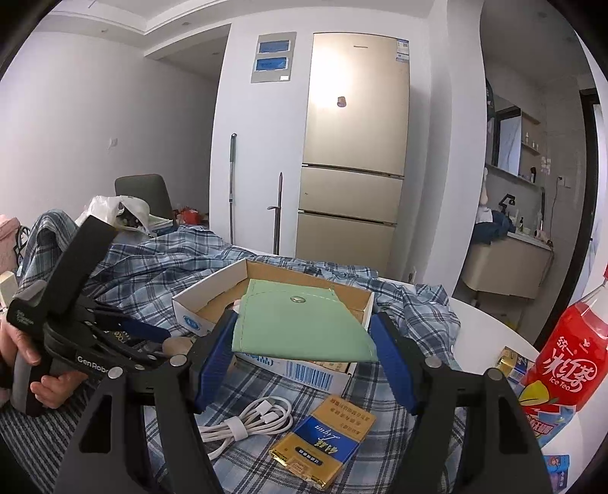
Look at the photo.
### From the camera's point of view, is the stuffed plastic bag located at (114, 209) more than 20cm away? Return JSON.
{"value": true}

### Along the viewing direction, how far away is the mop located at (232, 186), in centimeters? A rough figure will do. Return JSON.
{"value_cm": 181}

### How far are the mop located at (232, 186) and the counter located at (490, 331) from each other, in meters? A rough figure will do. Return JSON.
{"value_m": 1.90}

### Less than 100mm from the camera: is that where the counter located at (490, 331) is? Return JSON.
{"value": false}

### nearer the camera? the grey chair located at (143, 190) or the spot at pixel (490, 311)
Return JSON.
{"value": "grey chair located at (143, 190)"}

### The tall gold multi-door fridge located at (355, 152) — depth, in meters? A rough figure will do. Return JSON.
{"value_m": 1.06}

